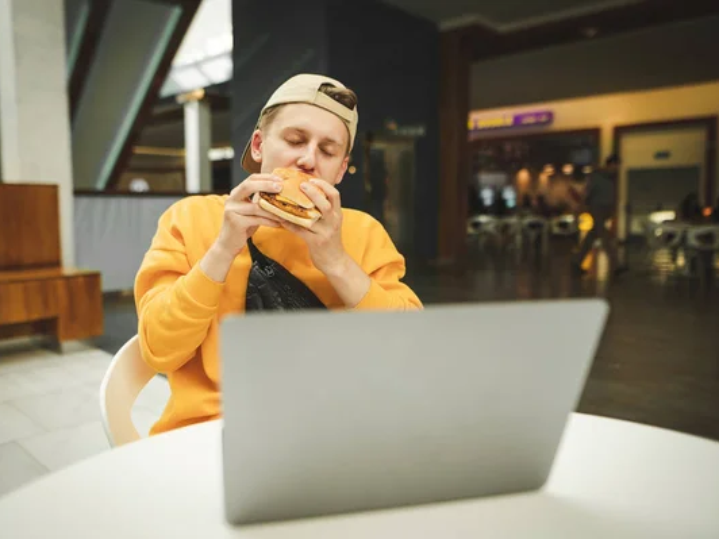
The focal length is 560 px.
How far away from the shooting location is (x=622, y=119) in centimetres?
1623

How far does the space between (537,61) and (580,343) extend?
12.6m

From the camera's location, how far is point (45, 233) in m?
4.35

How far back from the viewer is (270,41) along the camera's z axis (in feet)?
22.5

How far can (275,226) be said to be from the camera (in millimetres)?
969

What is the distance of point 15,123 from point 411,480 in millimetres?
4993

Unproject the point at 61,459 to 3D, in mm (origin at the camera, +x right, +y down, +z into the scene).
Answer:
(-1264, 808, 2353)

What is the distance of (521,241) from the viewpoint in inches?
587

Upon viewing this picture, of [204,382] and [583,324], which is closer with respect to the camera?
[583,324]

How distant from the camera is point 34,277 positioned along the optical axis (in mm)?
4024

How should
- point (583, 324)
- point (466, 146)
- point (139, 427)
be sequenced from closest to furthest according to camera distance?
point (583, 324), point (139, 427), point (466, 146)

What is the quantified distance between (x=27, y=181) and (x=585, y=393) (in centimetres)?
446

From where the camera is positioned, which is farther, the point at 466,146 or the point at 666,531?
the point at 466,146

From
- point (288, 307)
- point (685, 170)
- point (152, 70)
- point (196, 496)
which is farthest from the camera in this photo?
point (685, 170)

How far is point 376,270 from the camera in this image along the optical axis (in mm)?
1205

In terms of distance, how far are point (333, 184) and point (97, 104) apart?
28.8ft

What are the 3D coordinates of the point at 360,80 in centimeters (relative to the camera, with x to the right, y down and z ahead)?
(1, -281, 827)

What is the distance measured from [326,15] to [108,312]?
4819mm

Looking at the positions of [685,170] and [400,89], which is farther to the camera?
[685,170]

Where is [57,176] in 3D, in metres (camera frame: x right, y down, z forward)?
(-2.56, -0.79, 4.70)

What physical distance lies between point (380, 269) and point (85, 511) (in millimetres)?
766

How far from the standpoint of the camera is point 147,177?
851 inches

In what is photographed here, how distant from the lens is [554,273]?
8.77 m
